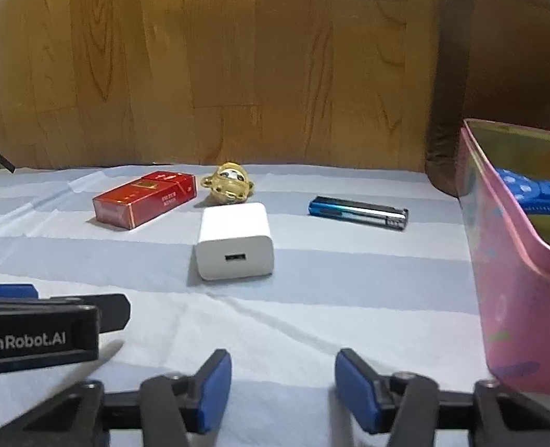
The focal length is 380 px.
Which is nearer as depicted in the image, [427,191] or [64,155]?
[427,191]

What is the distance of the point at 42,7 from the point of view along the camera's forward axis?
0.44 metres

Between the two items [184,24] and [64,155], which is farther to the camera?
[64,155]

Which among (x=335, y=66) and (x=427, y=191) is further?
(x=335, y=66)

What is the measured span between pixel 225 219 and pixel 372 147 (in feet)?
0.94

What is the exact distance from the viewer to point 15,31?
456 mm

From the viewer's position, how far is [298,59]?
44.4 centimetres

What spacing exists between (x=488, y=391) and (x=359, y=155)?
0.43 m

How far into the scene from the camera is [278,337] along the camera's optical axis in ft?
0.62

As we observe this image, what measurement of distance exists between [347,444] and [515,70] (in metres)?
0.45

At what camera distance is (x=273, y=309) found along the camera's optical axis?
8.32 inches

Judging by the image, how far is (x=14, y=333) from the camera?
0.10 meters

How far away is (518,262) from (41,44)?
0.62 metres

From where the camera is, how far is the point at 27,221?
35.9cm

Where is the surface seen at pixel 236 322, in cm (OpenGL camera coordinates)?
(-2.1, -5.2, -20.3)

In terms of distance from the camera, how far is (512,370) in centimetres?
14.3

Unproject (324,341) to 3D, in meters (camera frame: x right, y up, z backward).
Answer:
(0.025, -0.058, -0.186)

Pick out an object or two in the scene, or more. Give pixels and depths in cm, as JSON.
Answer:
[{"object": "brown cushion", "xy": [539, 77], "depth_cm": 37.4}, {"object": "white charger", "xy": [235, 241], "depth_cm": 23.2}, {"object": "gold trinket", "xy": [228, 181], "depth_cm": 34.6}, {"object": "blue lighter", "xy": [358, 212], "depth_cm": 30.7}, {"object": "red box", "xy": [144, 199], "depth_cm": 32.6}, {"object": "wooden board", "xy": [227, 40], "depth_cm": 43.9}]
